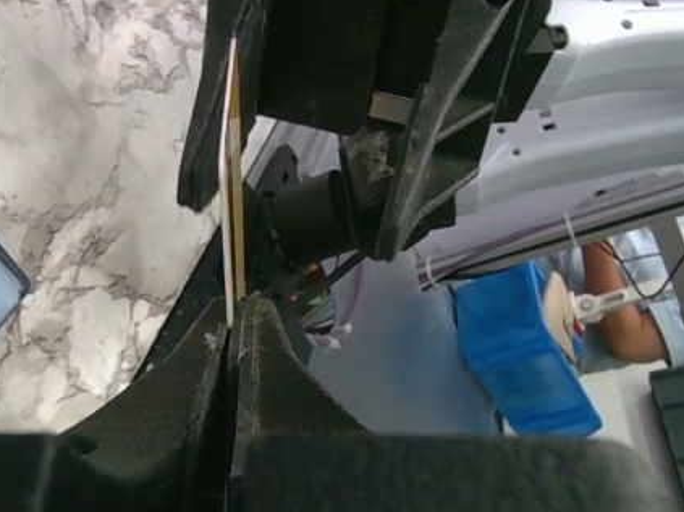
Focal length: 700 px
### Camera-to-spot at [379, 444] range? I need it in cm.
3.4 cm.

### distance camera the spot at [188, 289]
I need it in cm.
42.4 cm.

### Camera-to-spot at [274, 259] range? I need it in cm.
51.3 cm.

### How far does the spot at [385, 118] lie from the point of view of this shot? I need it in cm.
24.9 cm.

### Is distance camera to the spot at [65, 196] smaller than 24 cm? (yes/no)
No.

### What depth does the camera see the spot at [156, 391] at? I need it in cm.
9.1 cm.

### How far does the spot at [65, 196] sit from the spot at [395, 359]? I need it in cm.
43.9 cm.

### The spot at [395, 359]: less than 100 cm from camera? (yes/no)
Yes.

